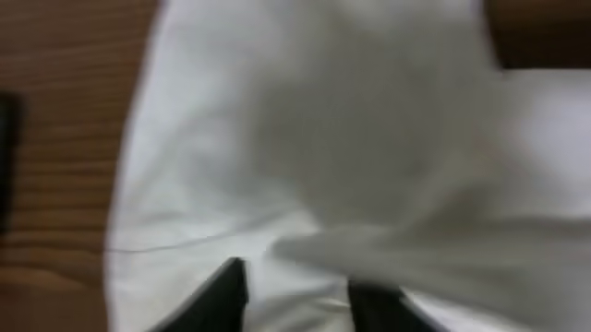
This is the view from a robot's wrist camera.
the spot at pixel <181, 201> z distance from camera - 16.3 cm.
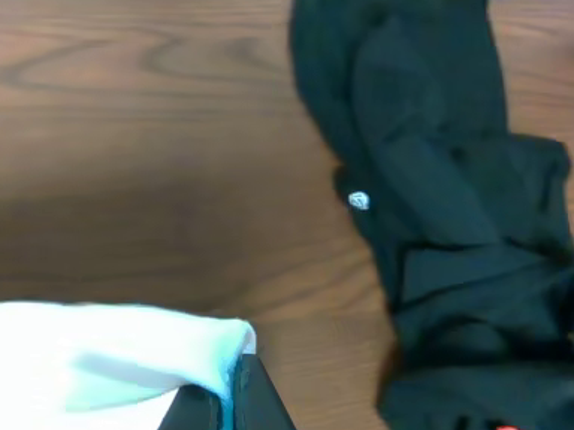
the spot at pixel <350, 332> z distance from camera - 41.2 cm.
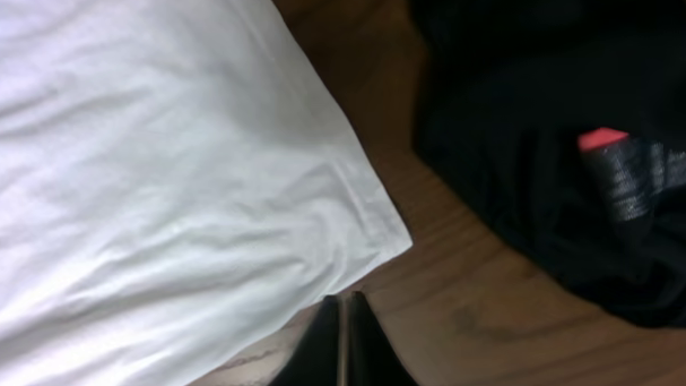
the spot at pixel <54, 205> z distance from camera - 19.9 cm.
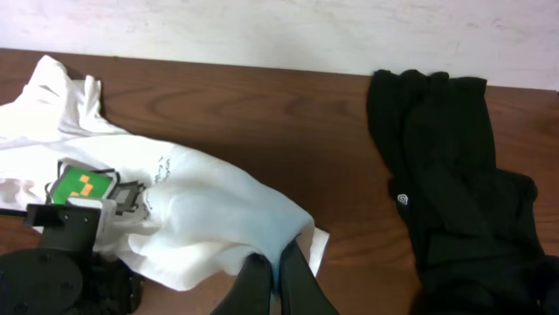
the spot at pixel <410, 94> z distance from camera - 49.8 cm.
